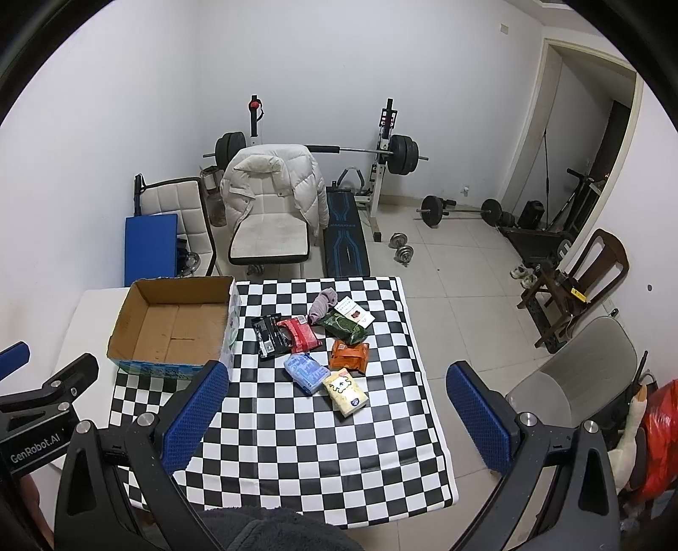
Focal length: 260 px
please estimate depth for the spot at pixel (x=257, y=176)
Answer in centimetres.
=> 134.9 centimetres.
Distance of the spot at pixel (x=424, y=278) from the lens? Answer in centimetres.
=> 183.9 centimetres.
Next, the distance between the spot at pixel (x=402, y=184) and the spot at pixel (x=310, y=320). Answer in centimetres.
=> 206.9 centimetres.
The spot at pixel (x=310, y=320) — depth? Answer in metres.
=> 0.687 metres.
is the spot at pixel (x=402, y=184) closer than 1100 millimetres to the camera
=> No.
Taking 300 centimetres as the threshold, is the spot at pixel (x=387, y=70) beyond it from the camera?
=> No.
